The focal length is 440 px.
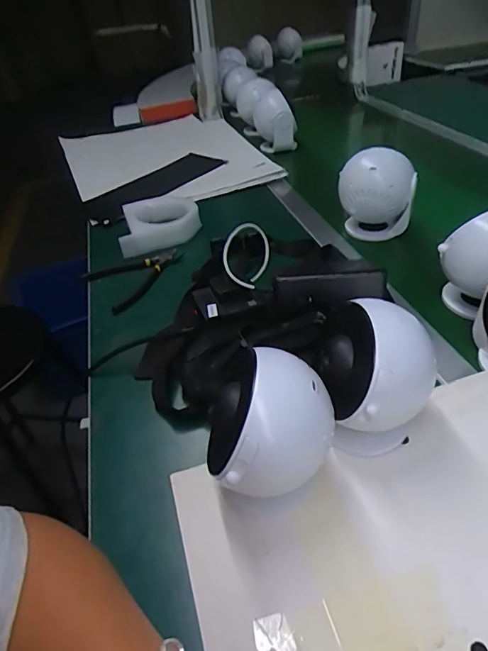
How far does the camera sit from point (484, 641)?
27.6 centimetres

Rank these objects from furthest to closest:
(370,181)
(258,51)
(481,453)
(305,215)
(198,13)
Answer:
(258,51) → (198,13) → (305,215) → (370,181) → (481,453)

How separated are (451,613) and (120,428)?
1.063ft

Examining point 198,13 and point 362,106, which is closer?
point 198,13

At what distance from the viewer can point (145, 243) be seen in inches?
28.07

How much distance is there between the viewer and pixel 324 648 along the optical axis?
0.282 meters

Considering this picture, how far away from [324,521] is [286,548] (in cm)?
3.5

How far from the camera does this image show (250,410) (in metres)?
0.293

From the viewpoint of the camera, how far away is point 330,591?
0.307 m

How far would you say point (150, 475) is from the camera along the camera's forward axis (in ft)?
1.324

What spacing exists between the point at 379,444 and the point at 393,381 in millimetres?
87

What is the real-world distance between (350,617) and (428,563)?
0.224ft

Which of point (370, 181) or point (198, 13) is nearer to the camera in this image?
point (370, 181)

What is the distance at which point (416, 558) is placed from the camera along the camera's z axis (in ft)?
1.040

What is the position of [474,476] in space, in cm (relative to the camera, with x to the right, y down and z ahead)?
(18.7, 12.3, 36.1)

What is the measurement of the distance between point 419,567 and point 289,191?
85.0cm

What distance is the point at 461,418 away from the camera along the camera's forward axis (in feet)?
1.308

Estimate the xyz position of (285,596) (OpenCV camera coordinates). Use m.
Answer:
(0.029, 0.187, 0.307)

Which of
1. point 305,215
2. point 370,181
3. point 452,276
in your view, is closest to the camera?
point 452,276

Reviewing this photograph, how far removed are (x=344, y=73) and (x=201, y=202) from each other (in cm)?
93.7

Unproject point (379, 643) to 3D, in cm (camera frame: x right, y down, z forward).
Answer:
(8.5, 20.0, 28.0)

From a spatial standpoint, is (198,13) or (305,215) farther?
(198,13)

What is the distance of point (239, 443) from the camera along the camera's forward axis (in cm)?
29.2
